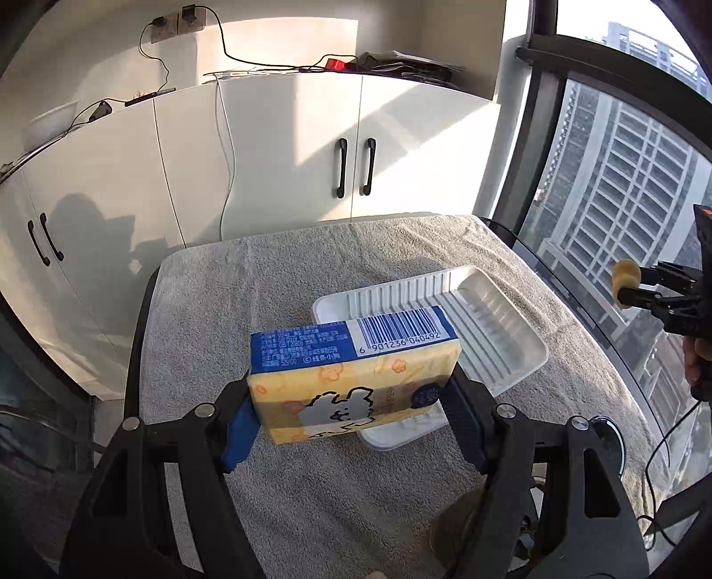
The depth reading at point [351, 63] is fifty-two centimetres.
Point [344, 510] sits nineteen centimetres from the camera.
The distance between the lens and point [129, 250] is forty-five centimetres.
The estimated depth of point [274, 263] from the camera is forty-three centimetres.
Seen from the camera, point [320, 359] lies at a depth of eight centimetres.
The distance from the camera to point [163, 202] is forty-three centimetres.
